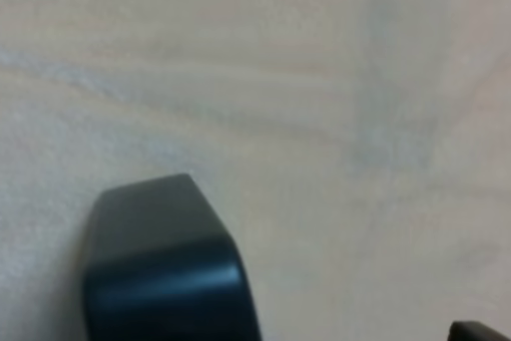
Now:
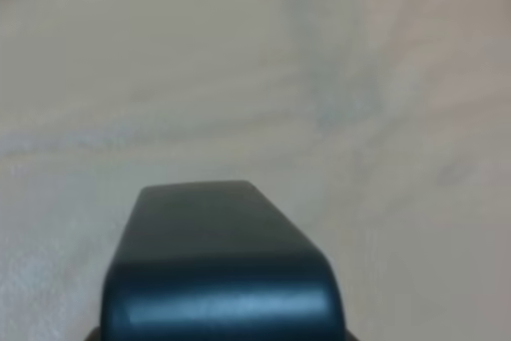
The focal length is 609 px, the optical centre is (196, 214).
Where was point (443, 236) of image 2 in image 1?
[431, 323]
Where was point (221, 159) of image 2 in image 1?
[230, 159]
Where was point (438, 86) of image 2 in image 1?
[494, 164]
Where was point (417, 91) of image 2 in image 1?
[470, 161]
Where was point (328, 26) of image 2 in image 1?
[407, 51]
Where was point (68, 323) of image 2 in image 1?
out of view
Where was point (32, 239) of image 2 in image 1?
out of view
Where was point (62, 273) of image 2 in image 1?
[0, 223]
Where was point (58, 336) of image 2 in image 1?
out of view
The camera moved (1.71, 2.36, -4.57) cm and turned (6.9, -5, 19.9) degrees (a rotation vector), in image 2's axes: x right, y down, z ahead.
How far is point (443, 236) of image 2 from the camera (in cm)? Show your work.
In image 1: (431, 323)
Lens distortion: small
Corrected for the turn = (431, 323) rotated by (-6.9, 5, -19.9) degrees = (537, 303)
Parallax in x = 537 - 443 = 94 px
Pixels from centre = 537 - 196 = 341 px
Depth = (focal length * move right - pixels from centre * move ahead) / parallax = (609 * 1.71 - 341 * (-4.57)) / 94 = (1041.39 - (-1558.37)) / 94 = 2599.76 / 94 = 27.7 cm
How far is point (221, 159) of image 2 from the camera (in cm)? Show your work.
In image 1: (230, 159)
Lens distortion: small
Corrected for the turn = (230, 159) rotated by (-6.9, 5, -19.9) degrees = (274, 213)
Parallax in y = 213 - 159 = 54 px
Pixels from centre = 213 - 214 = -1 px
Depth = (focal length * move down - pixels from centre * move ahead) / parallax = (609 * 2.36 - (-1) * (-4.57)) / 54 = (1437.24 - 4.57) / 54 = 1432.67 / 54 = 26.5 cm
